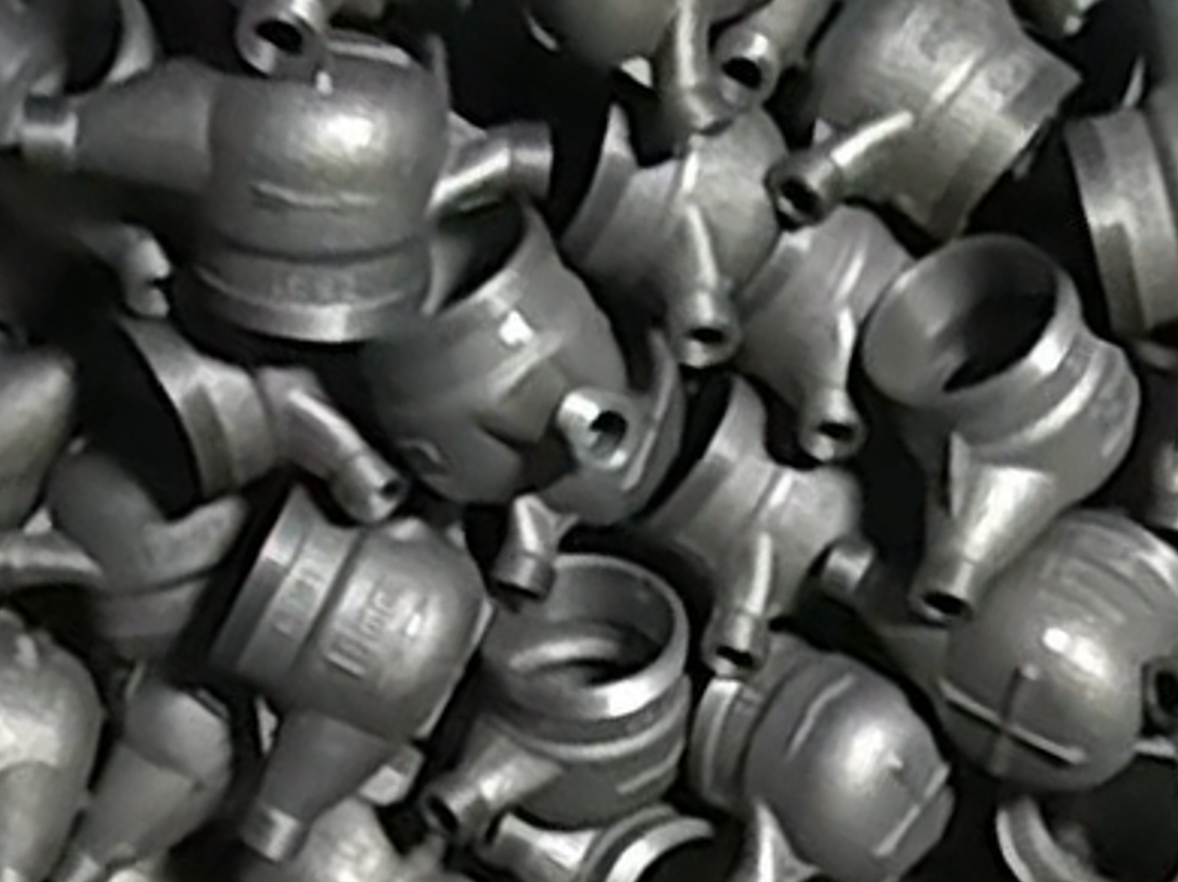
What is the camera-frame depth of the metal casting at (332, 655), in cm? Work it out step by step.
Opposite edges: (415, 520), (252, 852)
True span across the view ≈ 13.4 cm
Apparent span = √((415 − 252)² + (852 − 520)²) = 370 px
Focal length ≈ 1960 px
Distance from the camera = focal length × true span ÷ apparent span = 1960 × 13.4 ÷ 370 = 71.0 cm
